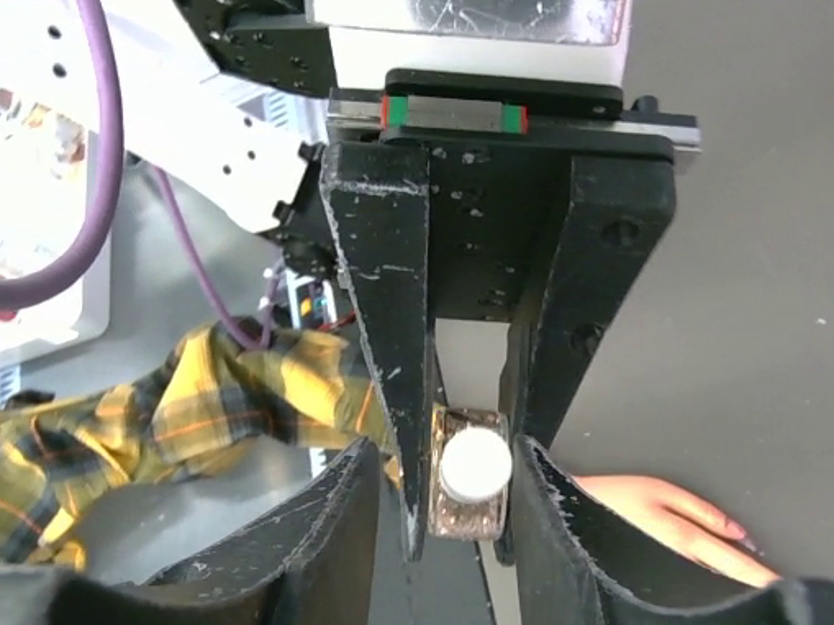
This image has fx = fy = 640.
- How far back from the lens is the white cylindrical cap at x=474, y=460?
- About 14.6 cm
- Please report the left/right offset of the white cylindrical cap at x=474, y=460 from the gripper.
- 0.6 cm to the right
